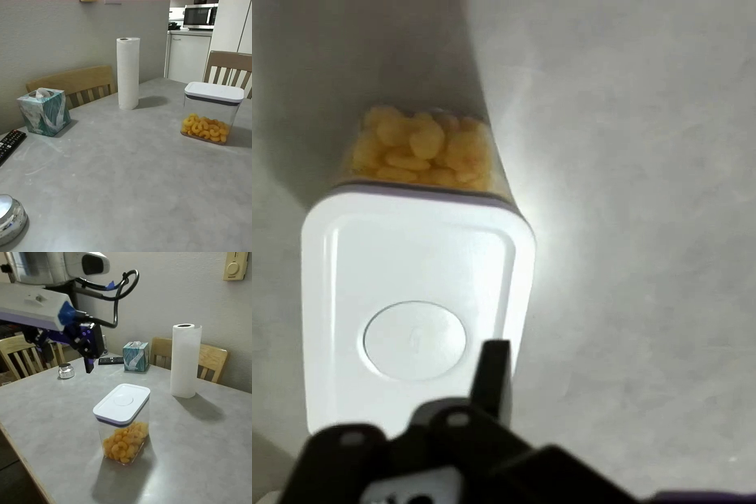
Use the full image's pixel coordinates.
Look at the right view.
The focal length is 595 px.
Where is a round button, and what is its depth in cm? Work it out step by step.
Pixel: (415, 341)
Edge pixels: (363, 341), (464, 341)
Size in pixels = 464 - 363 = 101 px
Actual size ~ 4.9 cm
Distance from the camera = focal length * actual size / size in pixels = 595 * 4.9 / 101 = 28.9 cm
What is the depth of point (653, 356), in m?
0.555
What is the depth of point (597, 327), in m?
0.524
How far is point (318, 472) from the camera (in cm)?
9.7
